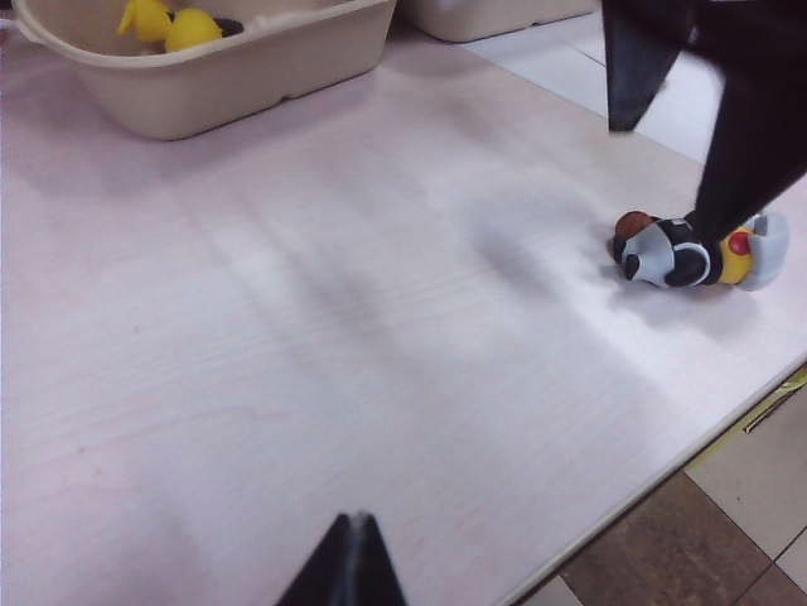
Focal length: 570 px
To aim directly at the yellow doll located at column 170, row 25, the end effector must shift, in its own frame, up.
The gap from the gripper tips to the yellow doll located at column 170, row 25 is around 28.3 centimetres.
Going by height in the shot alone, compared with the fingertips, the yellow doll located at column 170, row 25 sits higher.
